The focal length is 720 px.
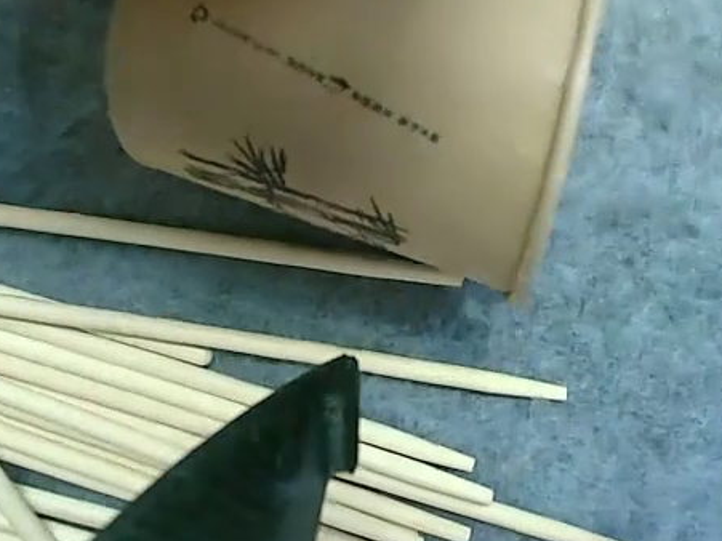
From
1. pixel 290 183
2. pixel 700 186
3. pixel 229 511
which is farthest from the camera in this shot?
pixel 700 186

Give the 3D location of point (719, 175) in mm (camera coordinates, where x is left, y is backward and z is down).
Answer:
(-94, -184, -25)

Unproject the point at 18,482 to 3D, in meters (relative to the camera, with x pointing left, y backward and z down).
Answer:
(0.090, -0.200, 0.056)

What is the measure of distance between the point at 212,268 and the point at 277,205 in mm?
52

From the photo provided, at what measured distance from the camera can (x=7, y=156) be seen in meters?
0.195

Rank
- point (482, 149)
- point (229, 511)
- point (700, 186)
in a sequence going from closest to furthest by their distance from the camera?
point (229, 511) < point (482, 149) < point (700, 186)

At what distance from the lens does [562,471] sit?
0.640 ft

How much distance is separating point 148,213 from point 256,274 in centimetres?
3.3

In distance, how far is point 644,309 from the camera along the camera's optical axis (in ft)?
0.619

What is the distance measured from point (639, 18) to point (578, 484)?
0.125 metres

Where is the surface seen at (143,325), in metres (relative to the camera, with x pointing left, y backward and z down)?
(0.056, -0.190, 0.014)

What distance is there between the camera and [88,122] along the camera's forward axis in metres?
0.193

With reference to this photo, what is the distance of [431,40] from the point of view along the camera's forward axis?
0.123 m

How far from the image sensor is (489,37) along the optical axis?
12.1cm

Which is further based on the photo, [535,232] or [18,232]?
[18,232]

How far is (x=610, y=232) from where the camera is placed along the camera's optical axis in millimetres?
187

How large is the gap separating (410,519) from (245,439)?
0.341 ft

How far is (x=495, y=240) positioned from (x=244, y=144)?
51 millimetres

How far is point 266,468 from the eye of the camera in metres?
0.098

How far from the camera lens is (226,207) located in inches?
7.59

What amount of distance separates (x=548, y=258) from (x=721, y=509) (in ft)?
0.273

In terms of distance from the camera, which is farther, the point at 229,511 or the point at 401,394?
the point at 401,394

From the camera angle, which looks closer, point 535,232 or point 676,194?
point 535,232
